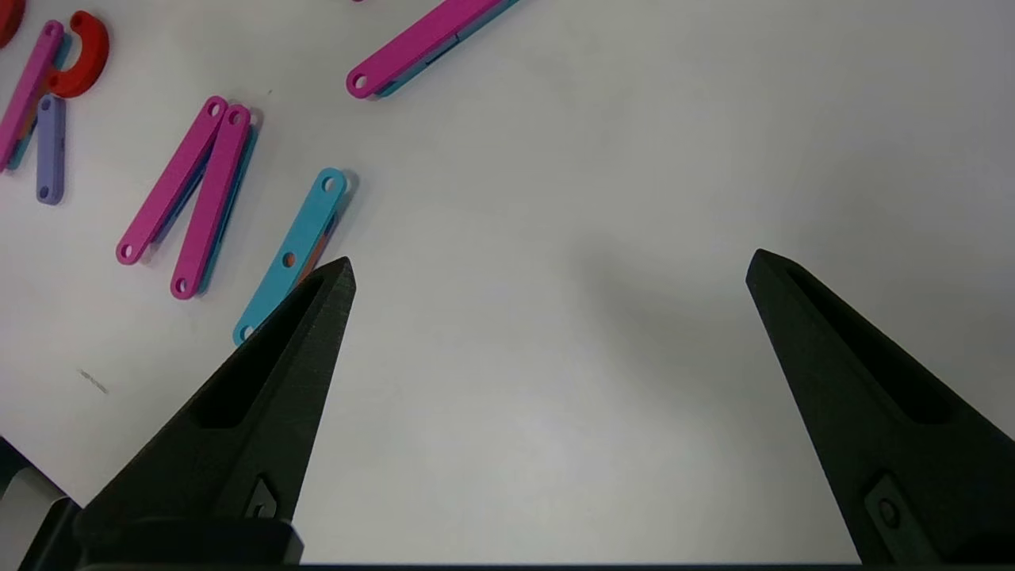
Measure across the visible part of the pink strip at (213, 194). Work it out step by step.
True span ~ 12.9 cm
Opposite edges: (181, 299), (241, 105)
Apparent span = sqrt((241 - 181)**2 + (299 - 105)**2) = 203 px
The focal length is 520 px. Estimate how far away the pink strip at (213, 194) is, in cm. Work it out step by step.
Distance = focal length * true span / apparent span = 520 * 12.9 / 203 = 33.0 cm
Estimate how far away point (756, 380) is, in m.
0.231
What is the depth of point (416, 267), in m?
0.289
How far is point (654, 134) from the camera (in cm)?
26.0
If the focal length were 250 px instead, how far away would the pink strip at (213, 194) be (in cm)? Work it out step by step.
Distance = focal length * true span / apparent span = 250 * 12.9 / 203 = 15.9 cm
